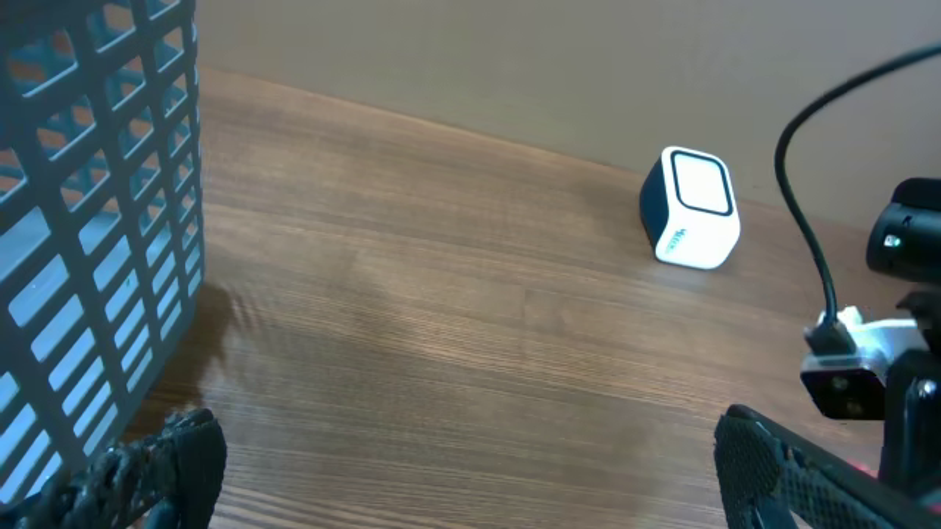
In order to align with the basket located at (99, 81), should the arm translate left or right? To center on the basket located at (99, 81), the arm must translate left.
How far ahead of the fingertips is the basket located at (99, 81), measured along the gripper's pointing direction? For the fingertips to be even with the basket located at (99, 81), the arm must advance 11.0 centimeters.
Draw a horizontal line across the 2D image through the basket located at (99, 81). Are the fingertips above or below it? In the 2D image, the fingertips are below the basket located at (99, 81).
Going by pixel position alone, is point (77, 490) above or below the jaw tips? In the photo, point (77, 490) is below the jaw tips.
